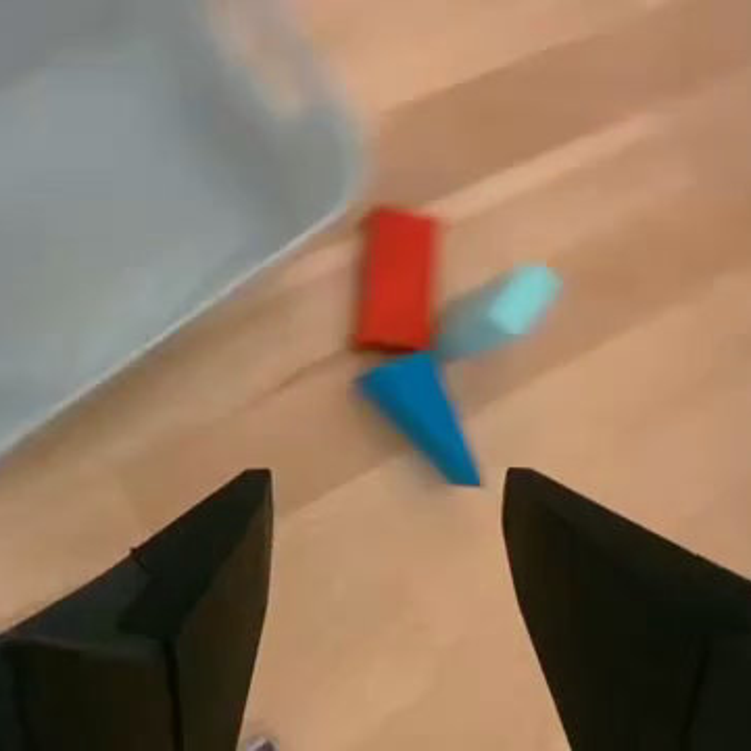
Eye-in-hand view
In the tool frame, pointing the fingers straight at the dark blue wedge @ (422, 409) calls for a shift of 3.2 centimeters to the right and 5.1 centimeters down.
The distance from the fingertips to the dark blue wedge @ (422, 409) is 17.2 centimeters.
